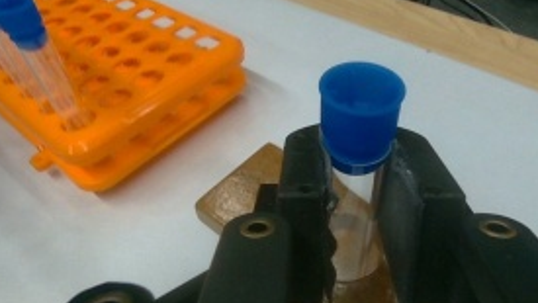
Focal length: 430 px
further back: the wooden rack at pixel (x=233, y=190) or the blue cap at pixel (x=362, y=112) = wooden rack
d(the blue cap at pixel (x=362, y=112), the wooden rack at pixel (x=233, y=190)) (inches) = 3.0
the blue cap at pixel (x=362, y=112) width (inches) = 0.5
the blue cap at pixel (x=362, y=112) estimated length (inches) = 0.8
